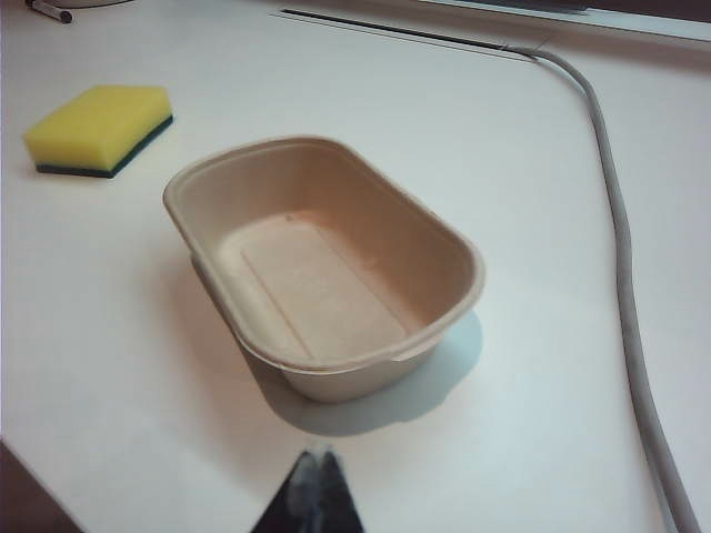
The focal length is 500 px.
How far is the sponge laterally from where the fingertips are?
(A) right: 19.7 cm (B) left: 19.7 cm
(B) left: 19.7 cm
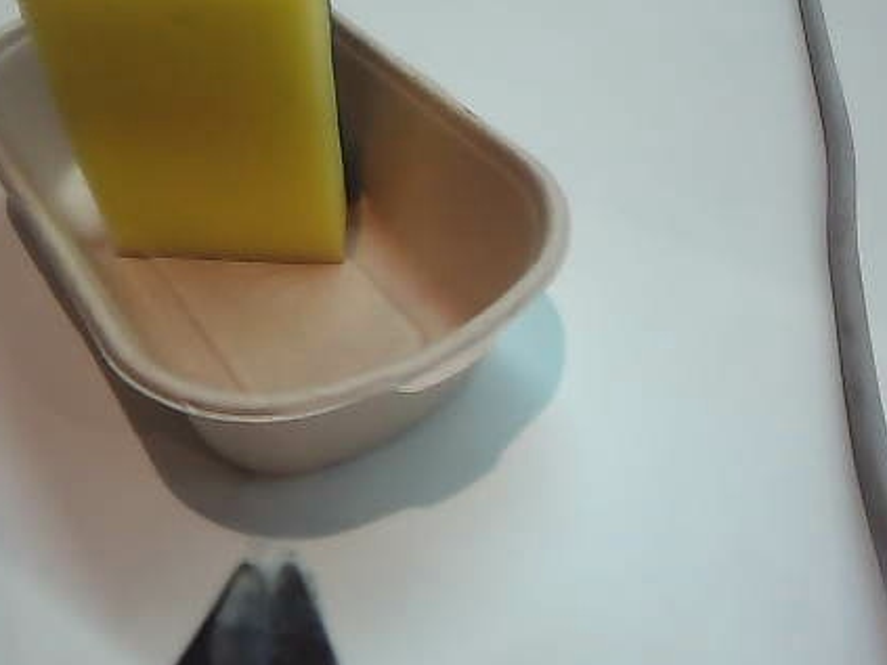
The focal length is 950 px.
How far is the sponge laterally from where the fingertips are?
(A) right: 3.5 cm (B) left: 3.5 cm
(B) left: 3.5 cm
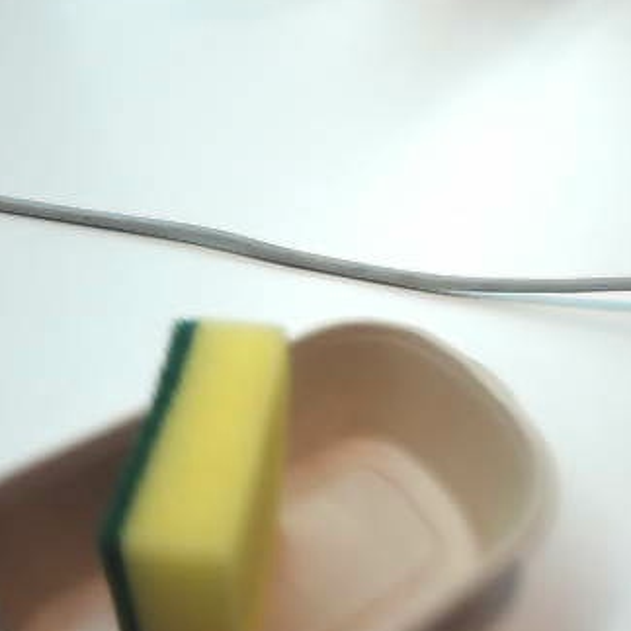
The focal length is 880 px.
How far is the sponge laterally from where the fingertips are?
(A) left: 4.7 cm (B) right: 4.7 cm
(A) left: 4.7 cm
